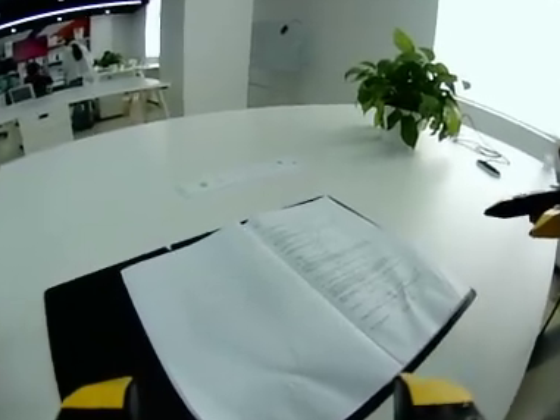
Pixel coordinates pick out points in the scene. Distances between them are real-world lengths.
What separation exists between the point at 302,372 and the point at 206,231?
260 millimetres

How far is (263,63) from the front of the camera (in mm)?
3390

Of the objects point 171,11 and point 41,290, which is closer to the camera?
point 41,290

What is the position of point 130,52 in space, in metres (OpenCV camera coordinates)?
(-3.358, -3.737, 5.868)

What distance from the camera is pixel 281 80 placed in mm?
3380

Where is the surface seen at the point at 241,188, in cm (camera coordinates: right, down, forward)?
(-7.1, -4.0, 57.8)

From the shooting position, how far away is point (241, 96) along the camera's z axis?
10.081 ft

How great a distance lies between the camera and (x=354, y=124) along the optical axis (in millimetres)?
1172

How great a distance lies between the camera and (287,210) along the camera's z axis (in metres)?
0.50

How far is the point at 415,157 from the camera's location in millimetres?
869

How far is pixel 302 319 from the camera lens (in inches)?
12.11

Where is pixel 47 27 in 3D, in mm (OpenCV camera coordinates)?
(-5131, -4384, 4611)

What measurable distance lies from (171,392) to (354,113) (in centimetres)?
136.7

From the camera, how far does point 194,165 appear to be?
0.67 meters

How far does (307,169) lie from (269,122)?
0.43 m

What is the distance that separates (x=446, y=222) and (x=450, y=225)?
0.01 m

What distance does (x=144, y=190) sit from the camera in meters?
0.55

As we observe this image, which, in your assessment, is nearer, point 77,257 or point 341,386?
point 341,386

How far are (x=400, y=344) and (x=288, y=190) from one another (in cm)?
36.5

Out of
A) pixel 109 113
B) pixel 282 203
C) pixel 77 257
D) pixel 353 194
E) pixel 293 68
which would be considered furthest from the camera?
pixel 109 113

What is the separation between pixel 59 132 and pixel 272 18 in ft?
8.62

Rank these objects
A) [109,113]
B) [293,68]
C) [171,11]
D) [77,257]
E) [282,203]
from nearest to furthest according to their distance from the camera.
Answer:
[77,257]
[282,203]
[171,11]
[293,68]
[109,113]

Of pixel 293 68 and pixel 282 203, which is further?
pixel 293 68
